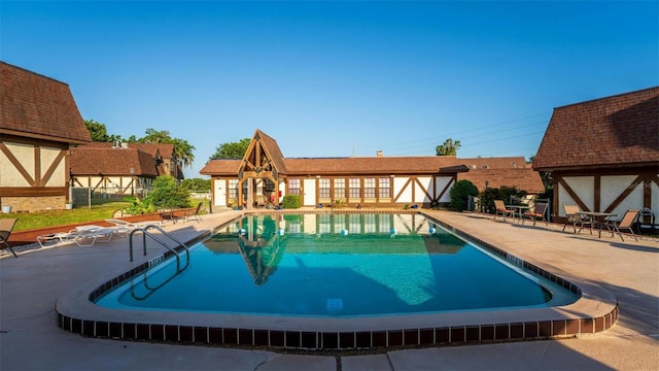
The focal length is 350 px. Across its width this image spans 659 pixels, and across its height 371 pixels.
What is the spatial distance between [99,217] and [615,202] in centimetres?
2022

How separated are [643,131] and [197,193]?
119ft

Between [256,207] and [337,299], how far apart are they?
19.1 m

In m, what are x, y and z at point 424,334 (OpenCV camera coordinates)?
(0.97, 1.52, 3.60)

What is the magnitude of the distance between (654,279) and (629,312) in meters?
2.27

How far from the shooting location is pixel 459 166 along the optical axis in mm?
24594

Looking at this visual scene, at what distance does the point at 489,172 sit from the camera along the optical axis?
83.5 feet

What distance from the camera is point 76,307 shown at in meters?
4.20

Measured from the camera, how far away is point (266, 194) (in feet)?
86.8

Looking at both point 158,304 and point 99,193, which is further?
point 99,193

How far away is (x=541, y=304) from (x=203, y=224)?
486 inches

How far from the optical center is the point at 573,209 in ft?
42.2

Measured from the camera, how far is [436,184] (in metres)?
25.3

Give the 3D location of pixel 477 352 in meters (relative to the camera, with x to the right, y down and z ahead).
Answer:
(1.43, 1.62, 3.42)

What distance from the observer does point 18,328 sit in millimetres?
3982

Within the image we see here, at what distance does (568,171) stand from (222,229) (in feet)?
50.1

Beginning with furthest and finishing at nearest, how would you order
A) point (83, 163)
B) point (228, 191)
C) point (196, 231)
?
point (83, 163), point (228, 191), point (196, 231)

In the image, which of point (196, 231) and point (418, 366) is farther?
point (196, 231)

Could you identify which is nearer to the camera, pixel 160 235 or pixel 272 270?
pixel 272 270

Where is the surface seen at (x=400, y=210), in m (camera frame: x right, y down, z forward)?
(4.48, 1.60, 22.45)

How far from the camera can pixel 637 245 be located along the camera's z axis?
935 cm

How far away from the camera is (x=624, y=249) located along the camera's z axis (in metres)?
8.73

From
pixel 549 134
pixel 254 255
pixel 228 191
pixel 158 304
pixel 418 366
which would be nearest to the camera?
pixel 418 366
